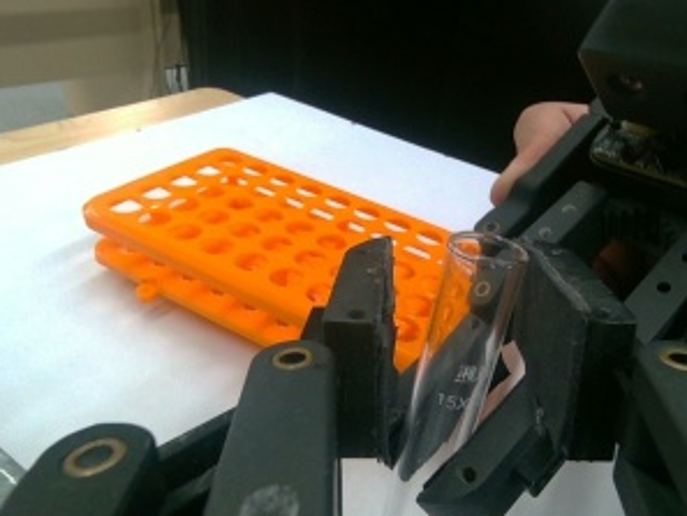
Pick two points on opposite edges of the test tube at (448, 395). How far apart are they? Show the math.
Real size ≈ 1.3 cm
Endpoints: (415, 387), (482, 404)
Size in the image = √((482 − 415)² + (404 − 387)²) = 69 px
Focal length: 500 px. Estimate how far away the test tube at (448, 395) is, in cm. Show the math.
Depth = focal length × real size ÷ size in the image = 500 × 1.3 ÷ 69 = 9.4 cm
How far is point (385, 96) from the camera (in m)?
1.25
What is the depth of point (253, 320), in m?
0.27
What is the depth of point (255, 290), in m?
0.25
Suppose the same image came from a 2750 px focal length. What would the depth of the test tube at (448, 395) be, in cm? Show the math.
Depth = focal length × real size ÷ size in the image = 2750 × 1.3 ÷ 69 = 51.8 cm
